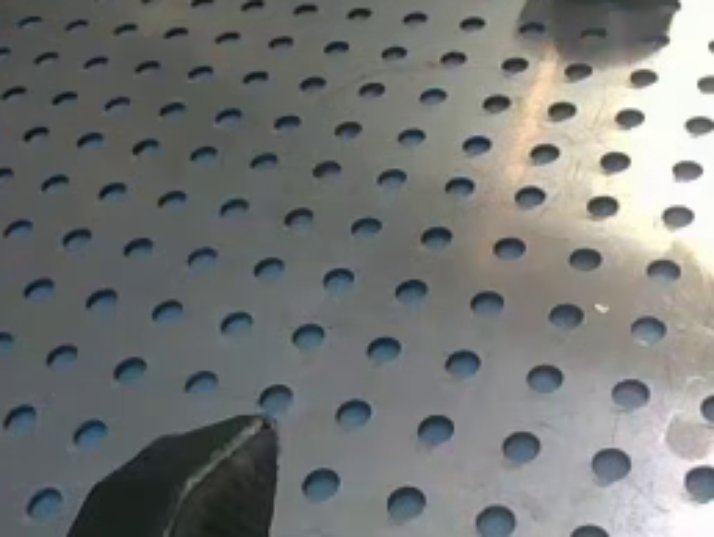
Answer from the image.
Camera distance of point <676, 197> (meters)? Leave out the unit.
0.208
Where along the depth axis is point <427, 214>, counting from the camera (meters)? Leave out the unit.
0.215
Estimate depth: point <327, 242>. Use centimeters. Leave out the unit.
21.4
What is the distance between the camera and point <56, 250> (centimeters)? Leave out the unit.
22.5
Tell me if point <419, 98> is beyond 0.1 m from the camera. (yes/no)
yes
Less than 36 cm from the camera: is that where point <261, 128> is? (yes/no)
yes
